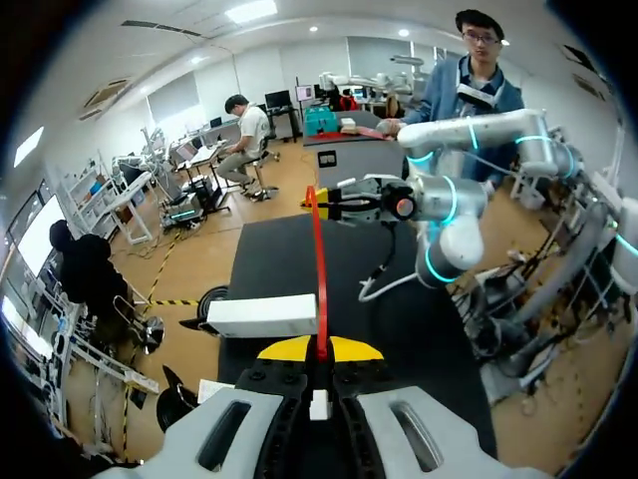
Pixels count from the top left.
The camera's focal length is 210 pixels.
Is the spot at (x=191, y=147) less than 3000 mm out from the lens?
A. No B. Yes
B
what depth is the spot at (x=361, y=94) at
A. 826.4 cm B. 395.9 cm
B
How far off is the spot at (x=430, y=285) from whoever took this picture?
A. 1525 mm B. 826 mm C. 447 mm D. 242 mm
C
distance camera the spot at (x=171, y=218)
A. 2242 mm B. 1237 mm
A
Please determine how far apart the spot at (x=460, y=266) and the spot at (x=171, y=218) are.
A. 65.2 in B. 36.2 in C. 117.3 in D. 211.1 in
C
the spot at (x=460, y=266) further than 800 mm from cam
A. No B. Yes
A
